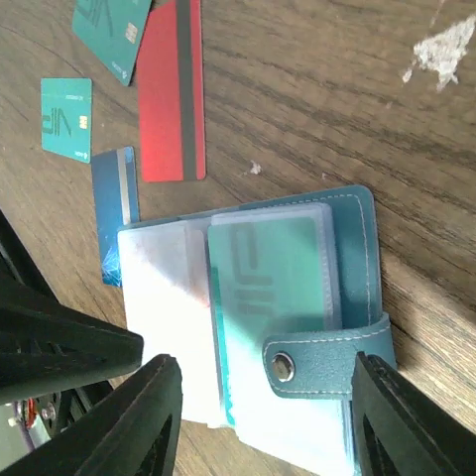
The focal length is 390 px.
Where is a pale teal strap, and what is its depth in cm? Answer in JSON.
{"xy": [320, 357], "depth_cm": 12.1}
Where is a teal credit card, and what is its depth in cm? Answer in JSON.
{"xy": [109, 25], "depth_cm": 22.4}
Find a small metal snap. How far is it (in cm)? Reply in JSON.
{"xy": [284, 367], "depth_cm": 12.9}
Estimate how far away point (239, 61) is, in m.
0.16
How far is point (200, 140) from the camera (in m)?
0.18
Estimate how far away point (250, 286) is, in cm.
15.0
